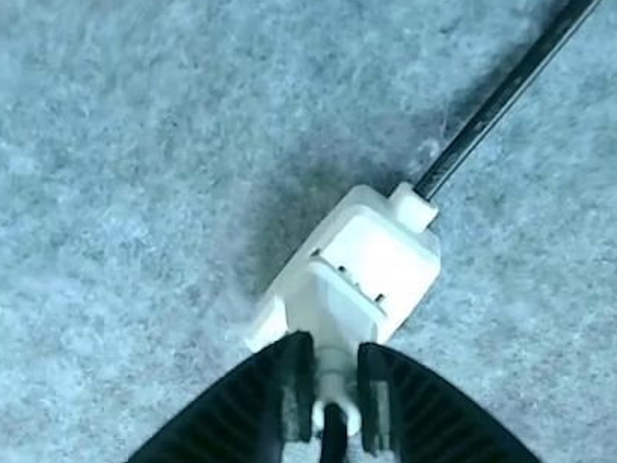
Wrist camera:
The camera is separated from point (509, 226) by 170 mm.
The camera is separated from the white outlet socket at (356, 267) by 160 mm.
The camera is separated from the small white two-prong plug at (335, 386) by 118 mm.
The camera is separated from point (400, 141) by 164 mm.
